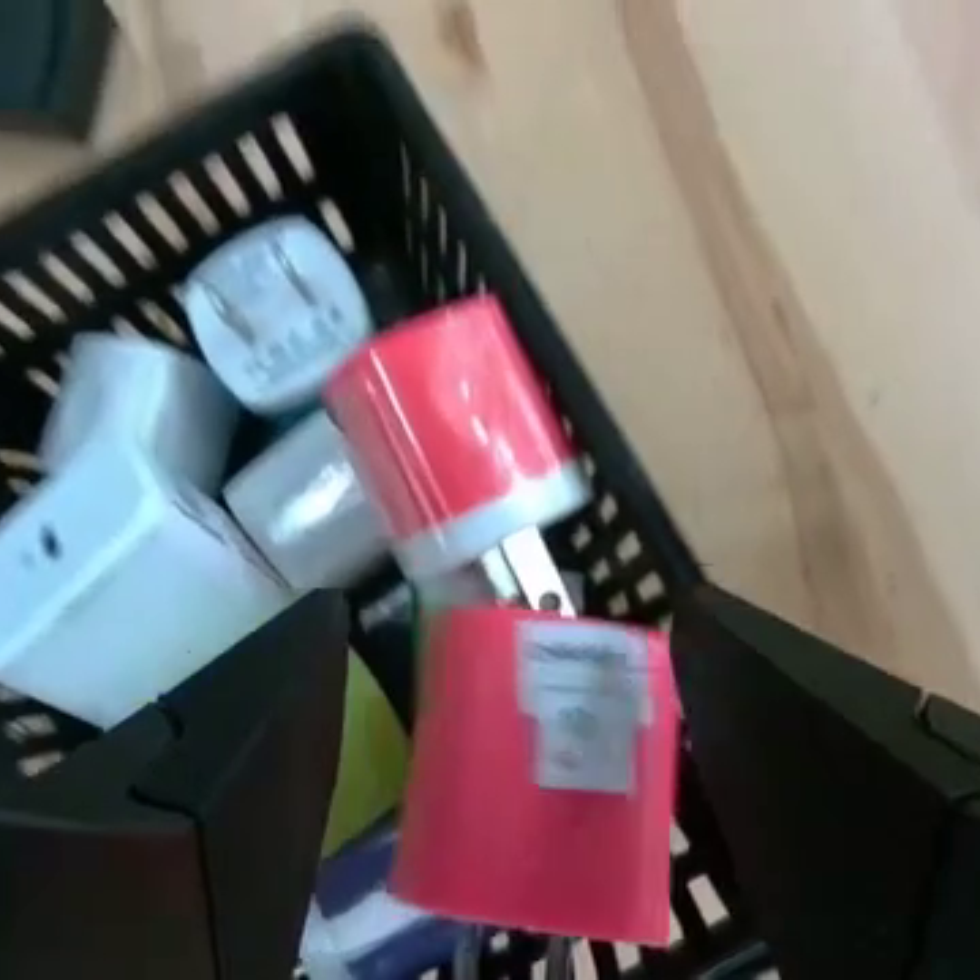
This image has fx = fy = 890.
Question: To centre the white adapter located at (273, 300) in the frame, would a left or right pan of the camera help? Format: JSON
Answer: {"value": "left"}

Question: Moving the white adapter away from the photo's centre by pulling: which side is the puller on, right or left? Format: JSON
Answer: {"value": "left"}

